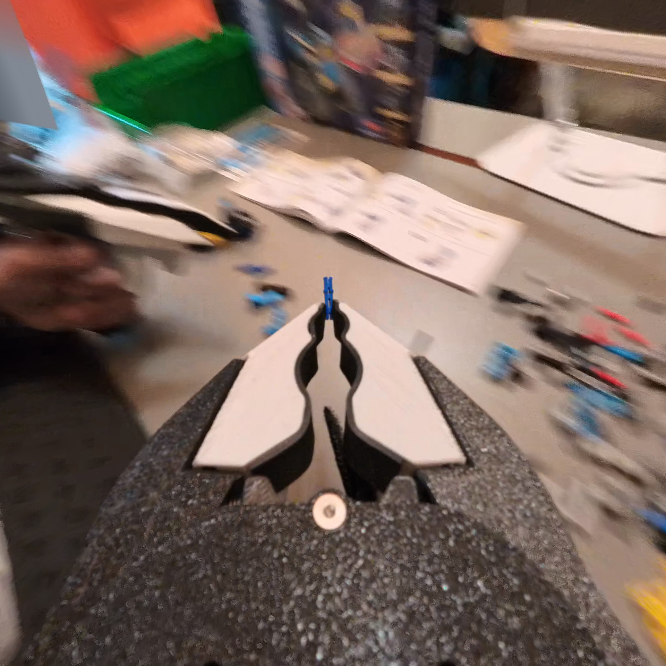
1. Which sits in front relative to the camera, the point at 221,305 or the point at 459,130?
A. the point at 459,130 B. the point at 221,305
B. the point at 221,305
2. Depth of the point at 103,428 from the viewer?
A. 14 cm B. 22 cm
B. 22 cm
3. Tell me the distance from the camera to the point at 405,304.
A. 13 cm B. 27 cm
B. 27 cm
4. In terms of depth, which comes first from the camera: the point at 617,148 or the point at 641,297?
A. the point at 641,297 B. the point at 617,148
A. the point at 641,297
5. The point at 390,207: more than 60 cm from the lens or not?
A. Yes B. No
B. No
